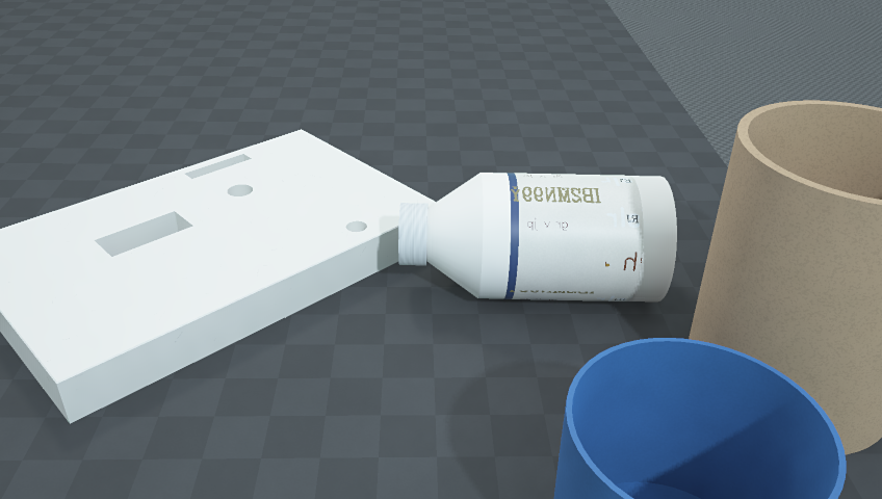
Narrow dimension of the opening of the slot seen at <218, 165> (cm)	0.9 cm
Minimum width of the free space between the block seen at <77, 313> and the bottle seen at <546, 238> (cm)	0.8 cm
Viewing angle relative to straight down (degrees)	57 deg
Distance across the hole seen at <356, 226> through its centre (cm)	1.1 cm
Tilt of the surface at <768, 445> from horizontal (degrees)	89 deg
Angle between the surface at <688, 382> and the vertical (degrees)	1 deg
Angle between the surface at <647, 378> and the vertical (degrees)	1 deg
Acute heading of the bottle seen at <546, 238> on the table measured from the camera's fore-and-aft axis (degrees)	89 deg
